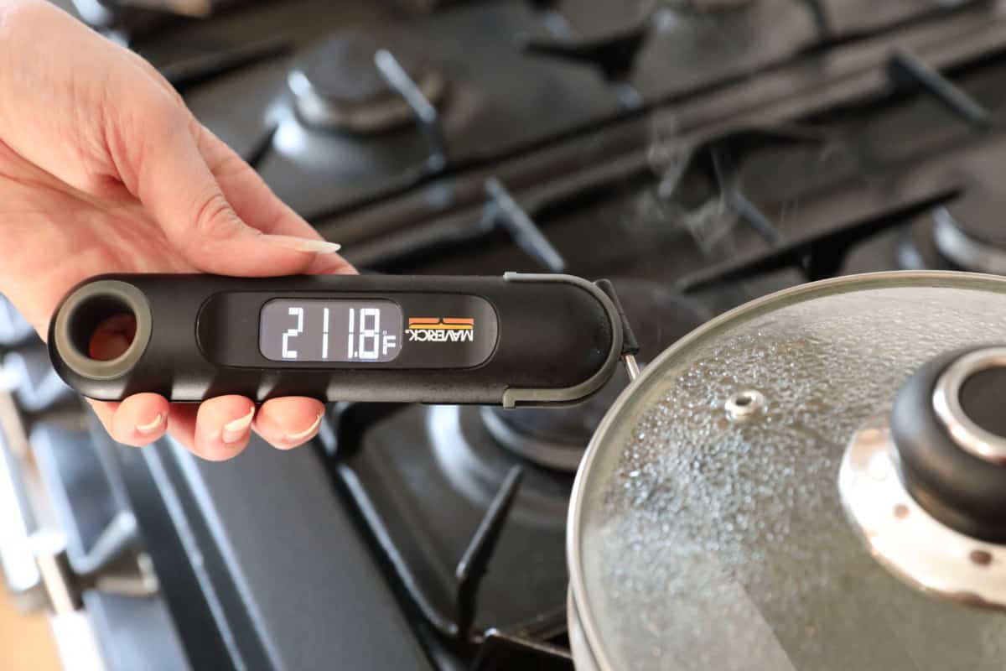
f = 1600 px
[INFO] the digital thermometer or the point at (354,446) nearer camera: the digital thermometer
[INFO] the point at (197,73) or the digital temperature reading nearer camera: the digital temperature reading
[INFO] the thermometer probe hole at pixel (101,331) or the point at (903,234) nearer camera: the thermometer probe hole at pixel (101,331)
